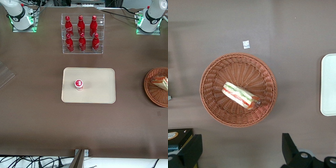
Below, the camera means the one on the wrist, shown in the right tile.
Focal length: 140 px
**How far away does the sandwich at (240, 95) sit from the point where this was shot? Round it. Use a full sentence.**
The sandwich at (240, 95) lies at roughly 48 cm from the camera.

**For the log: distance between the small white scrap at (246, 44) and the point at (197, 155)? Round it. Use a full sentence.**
From the small white scrap at (246, 44) to the point at (197, 155) it is 47 cm.

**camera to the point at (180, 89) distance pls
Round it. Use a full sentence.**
From the lens, the point at (180, 89) is about 57 cm away.

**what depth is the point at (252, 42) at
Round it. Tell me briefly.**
The camera depth at the point at (252, 42) is 55 cm.

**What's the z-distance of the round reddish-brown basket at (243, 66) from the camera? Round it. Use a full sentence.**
The distance from the camera to the round reddish-brown basket at (243, 66) is 55 cm.

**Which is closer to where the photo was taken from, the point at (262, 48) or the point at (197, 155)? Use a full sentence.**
The point at (262, 48) and the point at (197, 155) differ in depth, and the closer of them is the point at (197, 155).

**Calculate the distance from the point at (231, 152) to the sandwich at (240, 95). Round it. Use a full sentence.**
From the point at (231, 152) to the sandwich at (240, 95) it is 32 cm.

